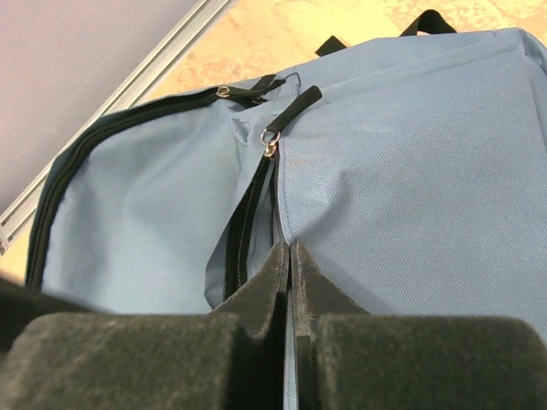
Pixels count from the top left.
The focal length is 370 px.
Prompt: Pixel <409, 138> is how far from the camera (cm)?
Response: Approximately 22.1 cm.

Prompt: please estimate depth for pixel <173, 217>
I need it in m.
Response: 0.293 m, roughly.

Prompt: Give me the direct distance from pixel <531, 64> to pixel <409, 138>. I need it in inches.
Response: About 4.2 in.

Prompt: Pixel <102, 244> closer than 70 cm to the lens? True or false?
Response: true

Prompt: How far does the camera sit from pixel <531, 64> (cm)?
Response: Looks like 23.8 cm.

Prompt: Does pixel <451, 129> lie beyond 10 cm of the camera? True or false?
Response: true

